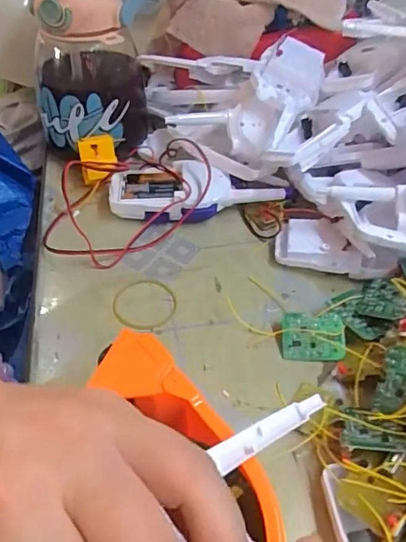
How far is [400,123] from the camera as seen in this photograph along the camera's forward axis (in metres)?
0.403

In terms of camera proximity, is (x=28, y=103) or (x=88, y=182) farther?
(x=28, y=103)

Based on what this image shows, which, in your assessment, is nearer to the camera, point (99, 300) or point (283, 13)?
point (99, 300)

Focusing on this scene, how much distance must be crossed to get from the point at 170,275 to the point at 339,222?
145 mm

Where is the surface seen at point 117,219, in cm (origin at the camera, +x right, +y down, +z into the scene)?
(-7.9, -4.8, 45.1)

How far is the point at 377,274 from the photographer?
0.384 meters

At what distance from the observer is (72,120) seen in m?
0.470

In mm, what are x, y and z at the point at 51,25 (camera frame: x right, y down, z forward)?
(-134, -217, 421)

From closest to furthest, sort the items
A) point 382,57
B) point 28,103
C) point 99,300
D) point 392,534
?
point 392,534
point 99,300
point 382,57
point 28,103

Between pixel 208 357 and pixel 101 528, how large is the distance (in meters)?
0.216

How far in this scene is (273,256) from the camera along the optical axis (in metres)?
0.413

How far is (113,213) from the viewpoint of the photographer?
1.451ft

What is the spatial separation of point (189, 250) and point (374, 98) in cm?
20.1

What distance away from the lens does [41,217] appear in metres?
0.461

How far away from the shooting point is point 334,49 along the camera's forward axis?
1.667 feet

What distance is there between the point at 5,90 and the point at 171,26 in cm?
29.7

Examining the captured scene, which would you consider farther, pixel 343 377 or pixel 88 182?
pixel 88 182

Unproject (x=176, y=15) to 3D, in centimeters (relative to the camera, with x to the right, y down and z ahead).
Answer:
(-2.9, -28.0, 52.7)

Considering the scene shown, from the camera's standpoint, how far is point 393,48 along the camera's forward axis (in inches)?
17.97

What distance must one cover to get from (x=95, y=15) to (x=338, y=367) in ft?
1.152

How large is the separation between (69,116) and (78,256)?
151mm

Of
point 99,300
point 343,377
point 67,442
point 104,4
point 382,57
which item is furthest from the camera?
point 382,57

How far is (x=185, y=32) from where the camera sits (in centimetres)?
52.5
